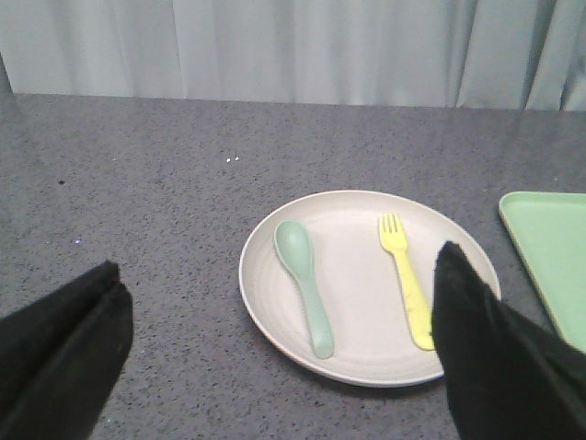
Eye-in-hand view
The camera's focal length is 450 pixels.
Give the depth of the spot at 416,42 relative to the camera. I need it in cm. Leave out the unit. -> 66.0
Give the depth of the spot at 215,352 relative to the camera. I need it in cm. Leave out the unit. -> 36.9
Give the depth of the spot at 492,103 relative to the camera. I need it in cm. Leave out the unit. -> 71.4
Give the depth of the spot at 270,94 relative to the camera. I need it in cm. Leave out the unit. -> 72.1
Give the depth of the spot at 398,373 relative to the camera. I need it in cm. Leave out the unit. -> 34.6
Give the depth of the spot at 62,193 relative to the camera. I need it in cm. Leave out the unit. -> 53.3
